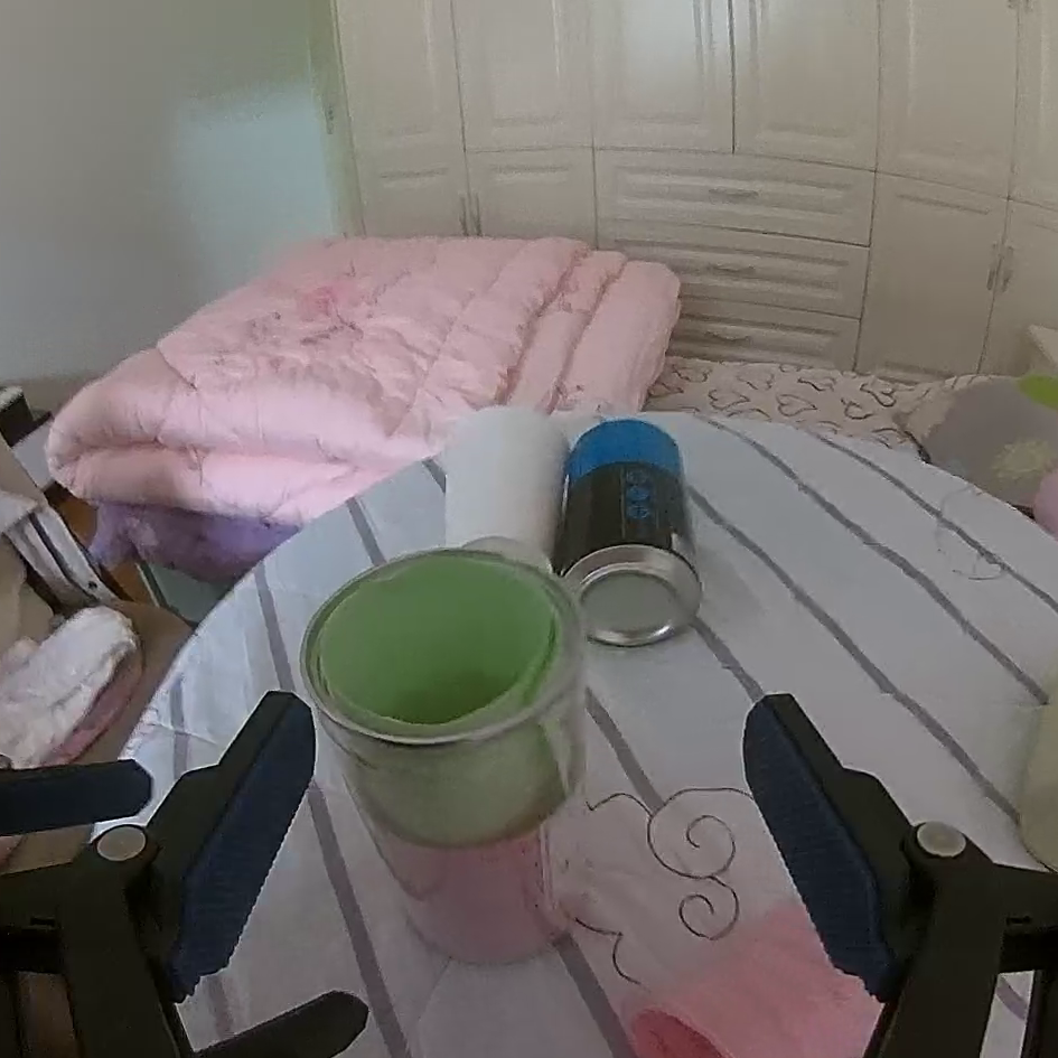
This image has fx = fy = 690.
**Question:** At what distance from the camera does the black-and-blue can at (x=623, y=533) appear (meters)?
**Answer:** 0.296

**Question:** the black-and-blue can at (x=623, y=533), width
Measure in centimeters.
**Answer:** 6.1

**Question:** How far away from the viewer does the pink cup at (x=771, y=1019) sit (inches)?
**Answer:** 5.3

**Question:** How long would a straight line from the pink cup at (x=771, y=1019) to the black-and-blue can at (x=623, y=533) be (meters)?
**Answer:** 0.204

